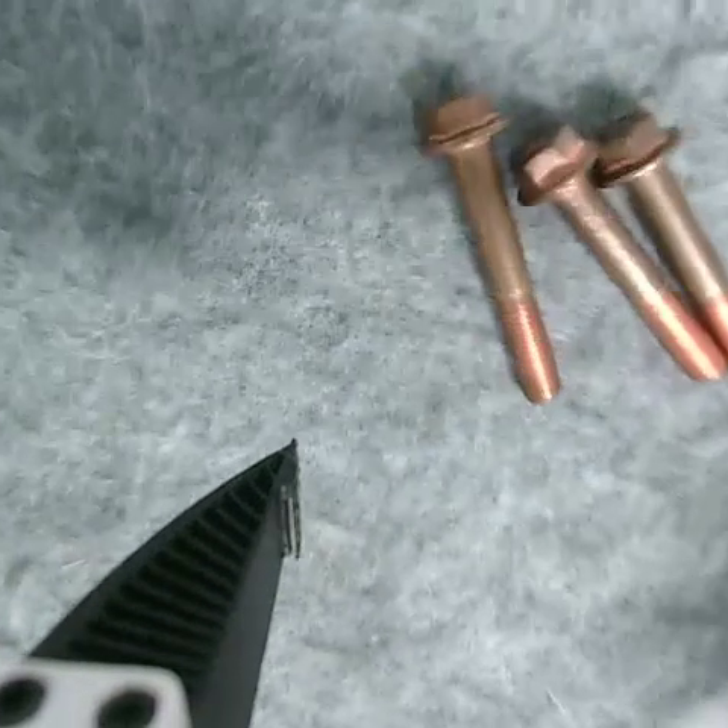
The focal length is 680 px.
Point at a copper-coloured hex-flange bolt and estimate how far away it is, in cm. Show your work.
Position in the image: (464, 125)
Edges: (457, 98), (518, 380)
Size in pixels = sqrt((518 - 457)**2 + (380 - 98)**2) = 289 px
Physical size ~ 6.9 cm
Distance = focal length * physical size / size in pixels = 680 * 6.9 / 289 = 16.2 cm
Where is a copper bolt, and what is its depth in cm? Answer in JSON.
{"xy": [633, 152], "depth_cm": 15.1}
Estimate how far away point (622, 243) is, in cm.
15.9
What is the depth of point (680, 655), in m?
0.192
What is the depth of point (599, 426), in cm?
17.8
